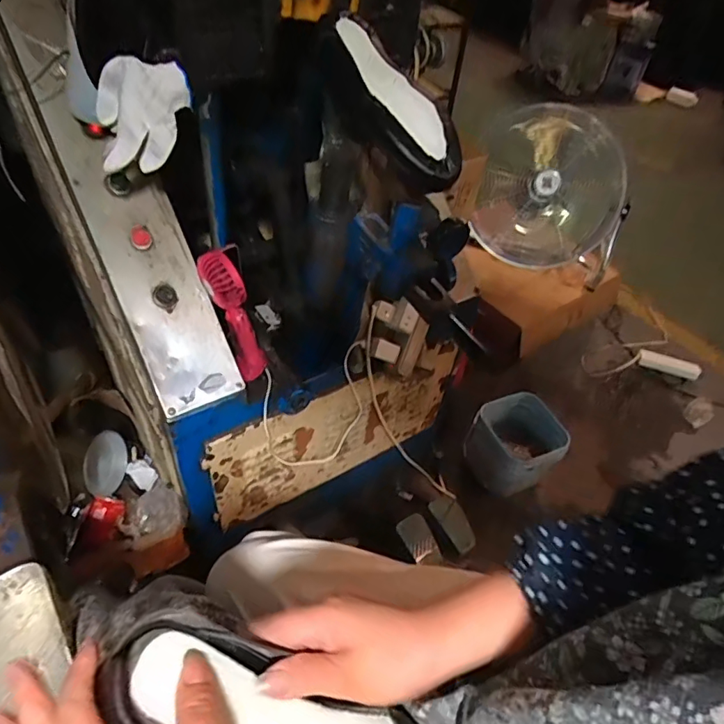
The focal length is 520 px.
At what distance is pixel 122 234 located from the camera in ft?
2.54

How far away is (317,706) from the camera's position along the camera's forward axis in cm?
33.6

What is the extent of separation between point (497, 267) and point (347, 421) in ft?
3.49

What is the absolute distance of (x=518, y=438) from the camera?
1.44m

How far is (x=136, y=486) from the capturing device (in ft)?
3.25

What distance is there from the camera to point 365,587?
1.649 ft

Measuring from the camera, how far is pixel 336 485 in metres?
1.35

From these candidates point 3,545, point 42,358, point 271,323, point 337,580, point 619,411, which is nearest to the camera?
point 337,580

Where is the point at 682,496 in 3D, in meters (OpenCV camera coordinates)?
(0.225, 0.094, 0.367)

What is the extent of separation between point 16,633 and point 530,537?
1.422 feet

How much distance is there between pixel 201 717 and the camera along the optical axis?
0.27 meters

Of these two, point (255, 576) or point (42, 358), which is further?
point (42, 358)

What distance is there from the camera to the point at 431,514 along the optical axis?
129.8 cm

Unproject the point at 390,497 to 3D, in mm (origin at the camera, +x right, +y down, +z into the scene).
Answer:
(77, 360, 1390)

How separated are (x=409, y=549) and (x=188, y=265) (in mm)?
853

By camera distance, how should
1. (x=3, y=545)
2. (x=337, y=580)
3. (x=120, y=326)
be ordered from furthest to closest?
(x=120, y=326)
(x=3, y=545)
(x=337, y=580)

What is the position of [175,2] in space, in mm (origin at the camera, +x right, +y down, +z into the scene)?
(-211, -407, 592)

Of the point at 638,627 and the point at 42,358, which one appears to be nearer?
the point at 638,627

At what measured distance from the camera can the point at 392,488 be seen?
1402 mm

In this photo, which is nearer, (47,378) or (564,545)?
(564,545)

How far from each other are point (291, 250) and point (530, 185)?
0.99m

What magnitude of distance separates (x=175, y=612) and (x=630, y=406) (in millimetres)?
1969

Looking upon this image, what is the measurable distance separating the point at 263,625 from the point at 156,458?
0.74 meters
